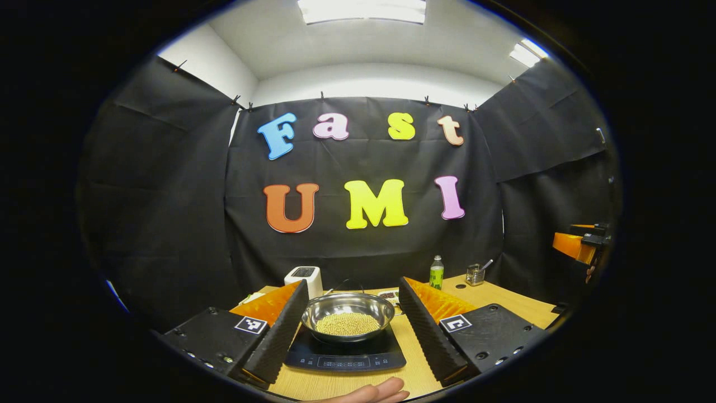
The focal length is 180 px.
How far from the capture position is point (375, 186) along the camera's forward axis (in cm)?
99.5

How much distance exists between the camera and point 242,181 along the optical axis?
938mm

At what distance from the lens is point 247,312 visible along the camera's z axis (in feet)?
0.234

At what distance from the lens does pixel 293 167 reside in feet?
3.197

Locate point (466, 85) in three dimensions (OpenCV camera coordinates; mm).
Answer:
(1110, -1341, 1142)

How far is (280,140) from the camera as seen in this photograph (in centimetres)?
98.9

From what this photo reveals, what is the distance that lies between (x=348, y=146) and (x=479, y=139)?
94.7 cm

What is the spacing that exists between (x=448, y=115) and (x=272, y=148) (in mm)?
1262

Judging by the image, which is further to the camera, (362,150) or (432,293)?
(362,150)

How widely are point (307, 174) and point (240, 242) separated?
2.043 feet

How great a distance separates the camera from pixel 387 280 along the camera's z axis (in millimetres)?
916

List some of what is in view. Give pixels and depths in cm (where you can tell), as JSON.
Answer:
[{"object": "green bottle", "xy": [436, 272], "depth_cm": 62.3}, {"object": "white toaster", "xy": [306, 274]}, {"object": "pot", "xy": [348, 317]}, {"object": "small metal holder", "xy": [476, 275], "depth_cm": 61.9}, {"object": "cooktop", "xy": [345, 354]}]

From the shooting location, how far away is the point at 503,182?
82.9 centimetres

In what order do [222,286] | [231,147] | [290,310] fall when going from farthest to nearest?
[231,147] → [222,286] → [290,310]

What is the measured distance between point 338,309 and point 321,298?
71 mm

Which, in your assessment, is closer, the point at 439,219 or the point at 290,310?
the point at 290,310

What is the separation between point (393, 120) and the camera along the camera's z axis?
3.392 ft

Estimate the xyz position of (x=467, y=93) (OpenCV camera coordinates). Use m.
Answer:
(1.069, -1.193, 1.137)
